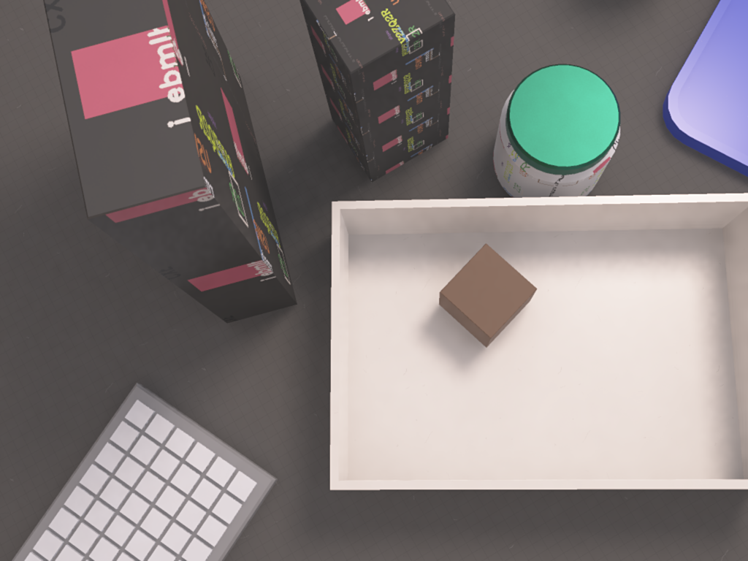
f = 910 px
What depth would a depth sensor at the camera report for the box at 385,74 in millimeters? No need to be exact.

The box at 385,74 lies at roughly 559 millimetres from the camera.

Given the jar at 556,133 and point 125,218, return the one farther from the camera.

Measured from the camera, the farther of the jar at 556,133 and point 125,218 is the jar at 556,133.

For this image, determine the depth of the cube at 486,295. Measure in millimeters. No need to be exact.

Measured from the camera, the cube at 486,295 is 653 millimetres away.

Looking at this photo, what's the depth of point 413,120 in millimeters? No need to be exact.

The z-distance from the camera to point 413,120 is 656 millimetres.

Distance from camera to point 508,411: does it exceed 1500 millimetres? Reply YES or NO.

NO

